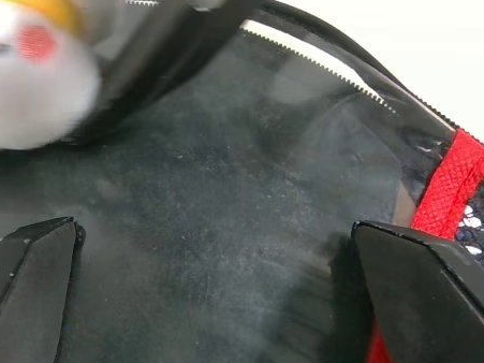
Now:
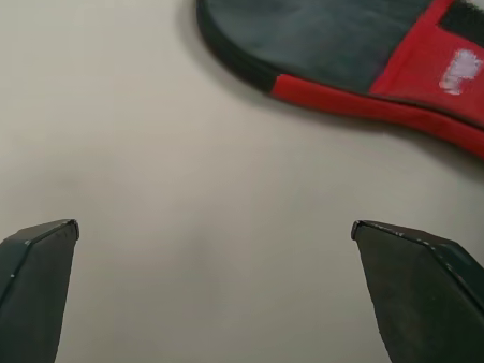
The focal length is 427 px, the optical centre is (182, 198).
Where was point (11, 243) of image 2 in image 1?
on the gripper
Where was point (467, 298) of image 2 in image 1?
on the gripper
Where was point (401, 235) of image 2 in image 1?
on the gripper
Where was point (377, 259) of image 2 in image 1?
on the gripper
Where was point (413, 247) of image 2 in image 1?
on the gripper
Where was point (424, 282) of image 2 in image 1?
on the gripper
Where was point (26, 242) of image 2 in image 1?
on the gripper
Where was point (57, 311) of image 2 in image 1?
on the gripper
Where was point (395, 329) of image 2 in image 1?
on the gripper
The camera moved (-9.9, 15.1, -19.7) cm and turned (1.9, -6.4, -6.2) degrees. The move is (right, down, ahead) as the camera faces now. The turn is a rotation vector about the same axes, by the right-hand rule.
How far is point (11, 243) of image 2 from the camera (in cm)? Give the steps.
In image 1: it moves with the camera, so can't triangulate
Depth by eye ~ 7.5 cm
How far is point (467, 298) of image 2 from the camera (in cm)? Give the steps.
In image 1: it moves with the camera, so can't triangulate
Depth by eye ~ 6.5 cm
